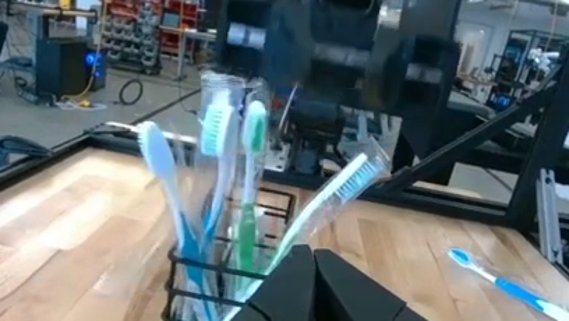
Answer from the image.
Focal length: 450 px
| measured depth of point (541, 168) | 64.1 cm. |
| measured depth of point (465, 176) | 67.9 cm. |
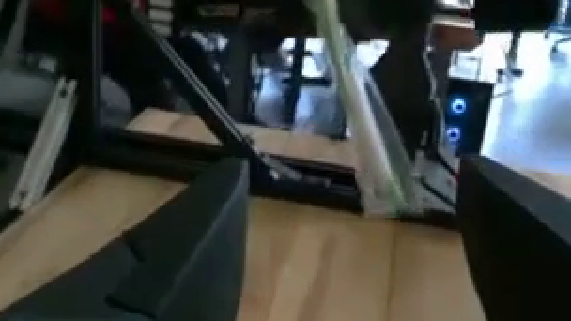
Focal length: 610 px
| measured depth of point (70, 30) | 66.0 cm. |
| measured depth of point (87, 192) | 67.8 cm. |
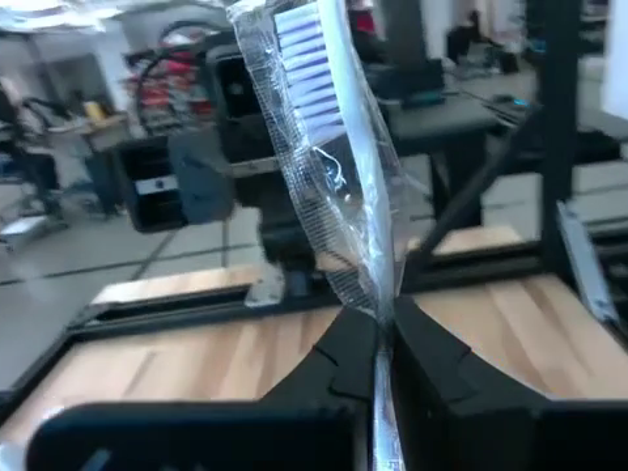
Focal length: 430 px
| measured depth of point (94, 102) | 439.3 cm. |
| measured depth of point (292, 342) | 55.6 cm. |
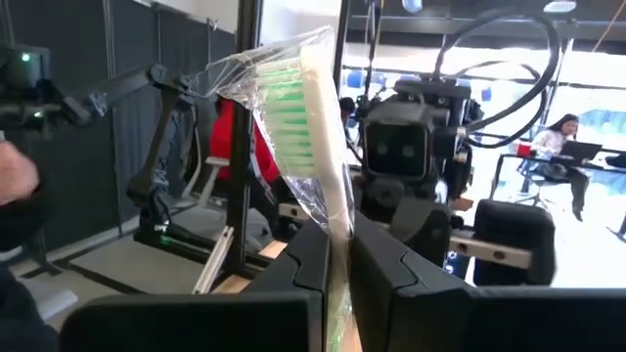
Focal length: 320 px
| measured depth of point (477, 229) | 20.5 cm. |
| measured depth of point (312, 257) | 7.1 cm. |
